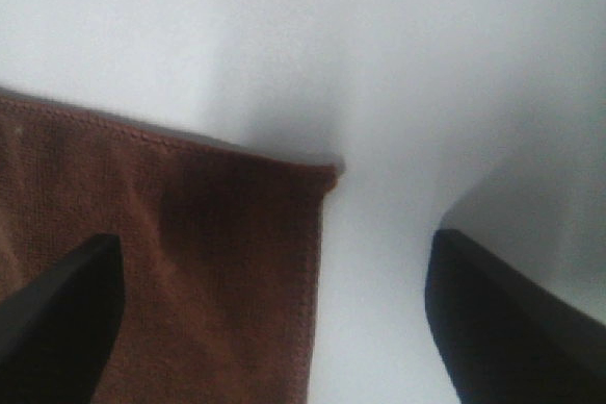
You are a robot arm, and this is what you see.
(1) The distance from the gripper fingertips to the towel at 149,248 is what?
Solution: 3.9 centimeters.
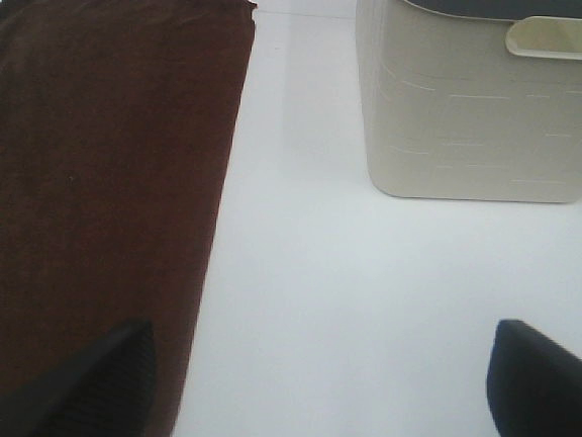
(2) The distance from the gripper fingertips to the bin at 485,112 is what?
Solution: 32.2 centimeters.
